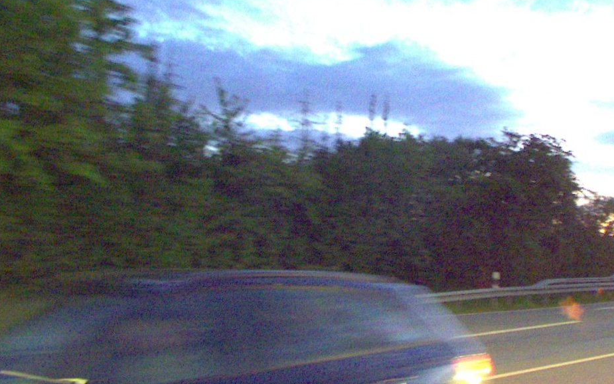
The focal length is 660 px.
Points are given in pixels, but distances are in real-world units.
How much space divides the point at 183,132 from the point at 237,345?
74.3ft

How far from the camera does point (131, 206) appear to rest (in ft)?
65.6

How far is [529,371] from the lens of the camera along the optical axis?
8.89 m

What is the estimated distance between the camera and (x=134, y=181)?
20894 mm

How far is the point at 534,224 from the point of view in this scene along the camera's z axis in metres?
32.1

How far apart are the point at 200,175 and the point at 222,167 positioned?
6.27 ft

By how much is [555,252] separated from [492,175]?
6.58 metres

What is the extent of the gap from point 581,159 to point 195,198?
18.9 m

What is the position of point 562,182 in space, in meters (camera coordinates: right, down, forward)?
(12.09, -0.37, 31.86)

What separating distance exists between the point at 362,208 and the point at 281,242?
14.7ft

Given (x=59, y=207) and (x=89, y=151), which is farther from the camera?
(x=89, y=151)

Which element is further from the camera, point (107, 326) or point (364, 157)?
point (364, 157)

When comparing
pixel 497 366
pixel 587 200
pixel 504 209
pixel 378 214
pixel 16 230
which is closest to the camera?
pixel 497 366

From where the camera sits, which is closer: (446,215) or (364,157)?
(364,157)

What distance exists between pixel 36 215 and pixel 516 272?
71.1ft

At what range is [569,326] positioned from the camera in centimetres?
1572

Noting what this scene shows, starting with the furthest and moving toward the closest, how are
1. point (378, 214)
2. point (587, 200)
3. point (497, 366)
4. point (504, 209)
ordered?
point (587, 200), point (504, 209), point (378, 214), point (497, 366)

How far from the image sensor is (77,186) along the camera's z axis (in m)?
18.8

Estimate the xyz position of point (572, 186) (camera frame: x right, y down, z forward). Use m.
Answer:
(12.56, -0.21, 31.83)

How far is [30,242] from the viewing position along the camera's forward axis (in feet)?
61.8

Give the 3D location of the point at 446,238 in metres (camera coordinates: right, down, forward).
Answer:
(5.72, 1.88, 27.31)

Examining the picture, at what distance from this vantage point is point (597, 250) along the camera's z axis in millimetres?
36215

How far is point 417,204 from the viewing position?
91.5ft
